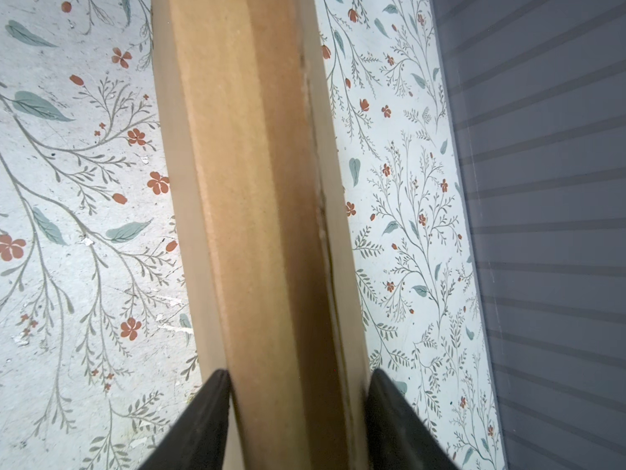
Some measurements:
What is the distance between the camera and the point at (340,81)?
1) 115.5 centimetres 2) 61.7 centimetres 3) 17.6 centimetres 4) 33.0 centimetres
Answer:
4
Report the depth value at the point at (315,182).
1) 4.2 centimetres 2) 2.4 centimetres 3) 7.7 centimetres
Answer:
3
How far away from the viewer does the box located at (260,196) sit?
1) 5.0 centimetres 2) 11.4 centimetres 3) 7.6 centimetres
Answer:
3
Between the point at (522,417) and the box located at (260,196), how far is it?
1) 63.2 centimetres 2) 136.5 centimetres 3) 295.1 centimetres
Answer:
1
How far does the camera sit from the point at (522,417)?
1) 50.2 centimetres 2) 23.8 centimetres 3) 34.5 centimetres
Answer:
1
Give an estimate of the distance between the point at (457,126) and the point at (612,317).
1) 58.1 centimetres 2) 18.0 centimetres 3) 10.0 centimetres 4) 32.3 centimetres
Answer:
4
